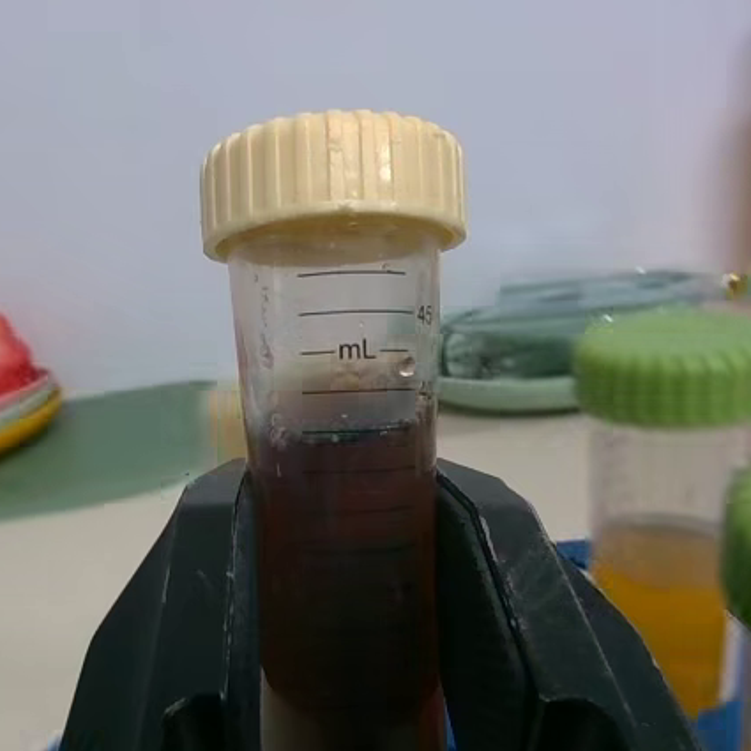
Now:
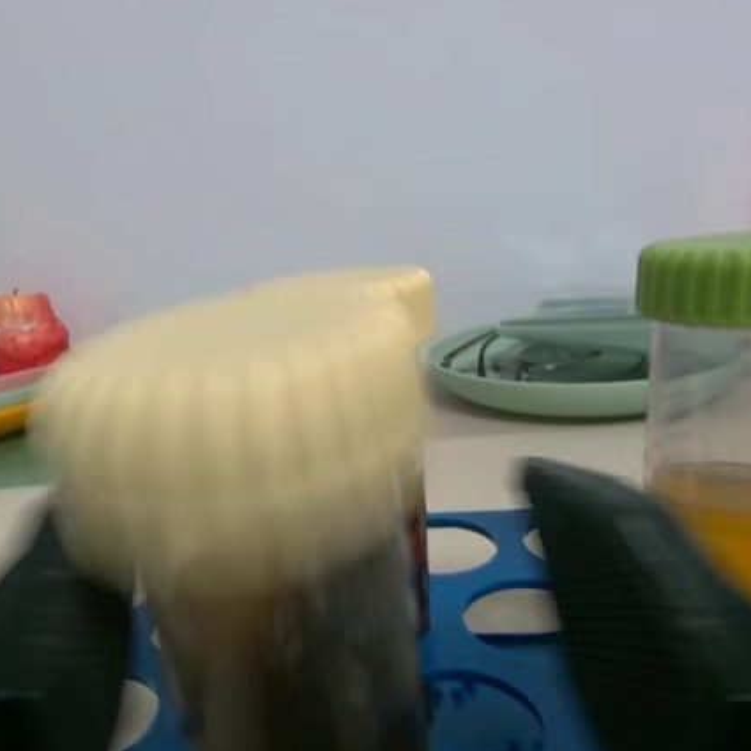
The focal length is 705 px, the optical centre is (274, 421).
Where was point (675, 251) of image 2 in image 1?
[605, 352]
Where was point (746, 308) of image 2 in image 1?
[670, 409]
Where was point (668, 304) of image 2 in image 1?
[602, 403]
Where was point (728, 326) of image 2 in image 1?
[656, 425]
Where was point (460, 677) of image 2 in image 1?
hidden
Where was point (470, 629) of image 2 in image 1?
hidden
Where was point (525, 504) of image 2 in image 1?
on the gripper
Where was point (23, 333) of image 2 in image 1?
out of view
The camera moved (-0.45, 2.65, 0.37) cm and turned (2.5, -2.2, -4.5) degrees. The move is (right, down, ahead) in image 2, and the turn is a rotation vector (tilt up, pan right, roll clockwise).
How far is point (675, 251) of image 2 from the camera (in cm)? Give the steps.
In image 1: (605, 352)
Lens distortion: small
Corrected for the turn = (605, 352) rotated by (-2.5, 2.2, 4.5) degrees = (641, 410)
Disparity in y = 410 − 251 = 159 px
Pixels from centre = 410 − 421 = -11 px
Depth = (focal length × move down − pixels from centre × move ahead) ÷ disparity = (705 × 2.65 − (-11) × 0.37) ÷ 159 = (1868.25 − (-4.07)) ÷ 159 = 1872.32 ÷ 159 = 11.8 cm
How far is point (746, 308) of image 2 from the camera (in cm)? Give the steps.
In image 1: (670, 409)
Lens distortion: small
Corrected for the turn = (670, 409) rotated by (-2.5, 2.2, 4.5) degrees = (705, 473)
Disparity in y = 473 − 308 = 165 px
Pixels from centre = 473 − 421 = 52 px
Depth = (focal length × move down − pixels from centre × move ahead) ÷ disparity = (705 × 2.65 − 52 × 0.37) ÷ 165 = (1868.25 − 19.24) ÷ 165 = 1849.01 ÷ 165 = 11.2 cm
